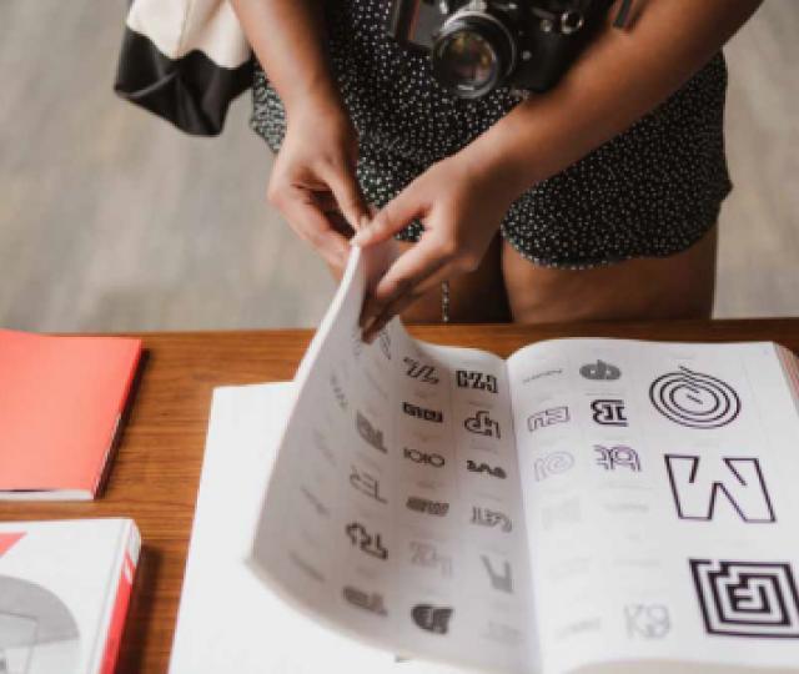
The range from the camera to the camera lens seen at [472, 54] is 94 cm.
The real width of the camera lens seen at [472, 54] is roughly 6 cm.
